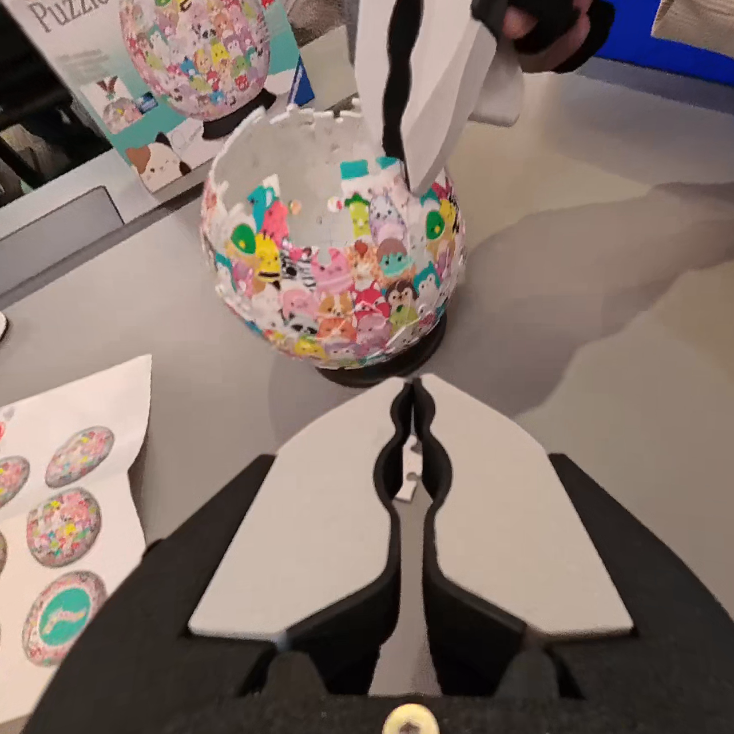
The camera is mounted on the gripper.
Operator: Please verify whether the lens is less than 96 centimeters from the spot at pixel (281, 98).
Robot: yes
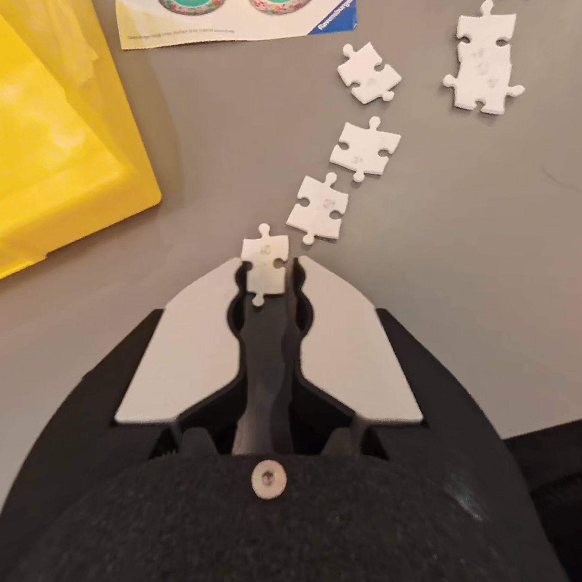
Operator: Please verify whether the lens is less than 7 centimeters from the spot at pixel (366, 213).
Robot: no
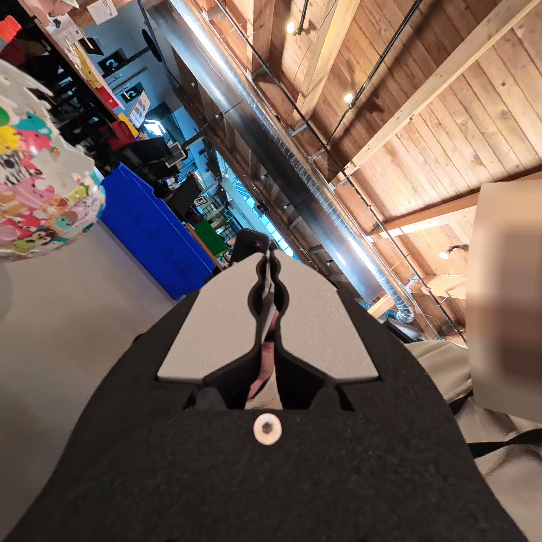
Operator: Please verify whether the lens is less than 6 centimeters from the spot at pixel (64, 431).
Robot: no
